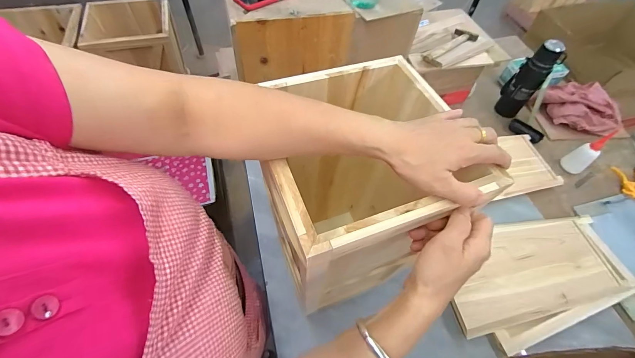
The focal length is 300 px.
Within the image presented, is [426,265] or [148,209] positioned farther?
[426,265]

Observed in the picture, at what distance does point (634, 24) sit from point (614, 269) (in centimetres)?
130.8

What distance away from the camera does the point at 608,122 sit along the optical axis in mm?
988

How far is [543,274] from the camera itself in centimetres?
71.2

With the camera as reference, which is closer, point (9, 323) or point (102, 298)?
point (9, 323)

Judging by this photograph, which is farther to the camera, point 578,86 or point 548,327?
point 578,86

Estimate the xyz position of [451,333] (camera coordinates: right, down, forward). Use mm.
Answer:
(295, 340, 654)

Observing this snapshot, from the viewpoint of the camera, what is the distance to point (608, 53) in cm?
138.4

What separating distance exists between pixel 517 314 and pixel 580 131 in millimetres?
736

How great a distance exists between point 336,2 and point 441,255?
69.2cm

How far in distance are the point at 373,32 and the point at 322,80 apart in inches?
16.79

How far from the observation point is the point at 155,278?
210 millimetres

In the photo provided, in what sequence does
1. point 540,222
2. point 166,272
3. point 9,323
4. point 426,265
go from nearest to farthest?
point 9,323 → point 166,272 → point 426,265 → point 540,222

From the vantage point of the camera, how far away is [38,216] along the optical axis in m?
0.18

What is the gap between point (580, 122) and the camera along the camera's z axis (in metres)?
1.00

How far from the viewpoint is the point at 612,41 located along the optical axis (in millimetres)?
1384

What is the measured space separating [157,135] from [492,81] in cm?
128.3

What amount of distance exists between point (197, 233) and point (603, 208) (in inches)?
43.85

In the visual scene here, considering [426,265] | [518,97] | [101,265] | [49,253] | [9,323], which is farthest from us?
[518,97]

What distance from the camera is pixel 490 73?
3.863 feet

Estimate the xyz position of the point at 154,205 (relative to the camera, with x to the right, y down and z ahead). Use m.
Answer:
(-0.129, 0.021, 0.235)

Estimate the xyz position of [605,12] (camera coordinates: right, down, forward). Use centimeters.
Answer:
(134.7, -77.6, 139.1)

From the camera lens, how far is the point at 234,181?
61.66 inches
